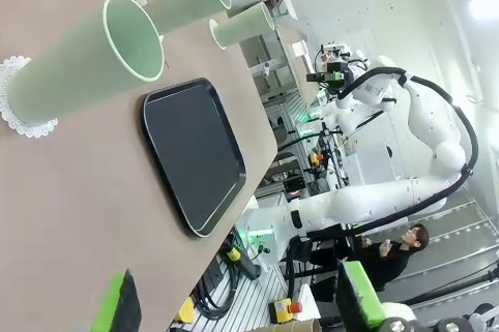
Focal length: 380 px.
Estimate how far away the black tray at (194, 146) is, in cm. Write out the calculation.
Real span ≈ 25.9 cm
Edge pixels: (170, 88), (221, 214)
Span in the image = √((221 - 170)² + (214 - 88)²) = 136 px
Distance from the camera = focal length · real span / span in the image = 380 · 25.9 / 136 = 72.4 cm
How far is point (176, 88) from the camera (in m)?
0.698
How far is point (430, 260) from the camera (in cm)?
383.9
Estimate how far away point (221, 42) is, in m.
1.030
